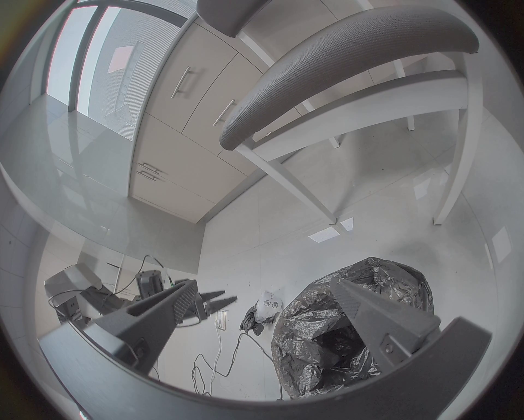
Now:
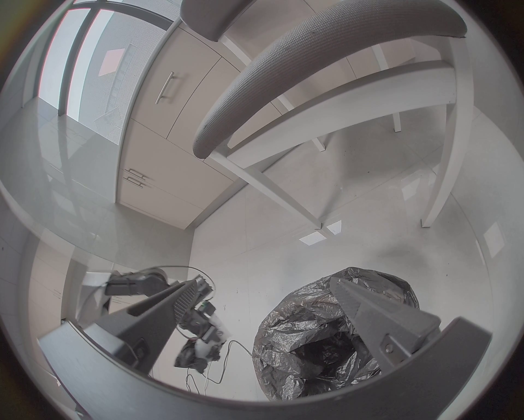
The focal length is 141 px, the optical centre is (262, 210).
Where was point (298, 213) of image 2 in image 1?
[316, 207]
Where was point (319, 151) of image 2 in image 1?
[334, 148]
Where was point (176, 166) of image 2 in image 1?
[190, 160]
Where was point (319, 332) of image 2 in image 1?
[340, 320]
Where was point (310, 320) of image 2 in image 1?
[331, 309]
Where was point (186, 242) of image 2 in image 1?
[198, 236]
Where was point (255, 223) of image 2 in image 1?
[269, 218]
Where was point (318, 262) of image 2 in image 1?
[333, 257]
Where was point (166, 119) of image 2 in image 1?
[182, 113]
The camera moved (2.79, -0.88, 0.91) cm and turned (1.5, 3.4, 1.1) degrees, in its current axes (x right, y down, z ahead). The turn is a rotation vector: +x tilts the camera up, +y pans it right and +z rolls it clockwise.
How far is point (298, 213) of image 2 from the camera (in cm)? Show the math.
In image 1: (316, 207)
Lens distortion: small
Corrected for the turn = (316, 207) rotated by (-1.5, -3.4, -1.1) degrees = (307, 210)
Parallax in x = 307 - 298 = 9 px, too small to triangulate
Depth: about 38.6 cm
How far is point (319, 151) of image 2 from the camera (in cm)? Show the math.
In image 1: (334, 148)
Lens distortion: too large to triangulate
Depth: about 60.6 cm
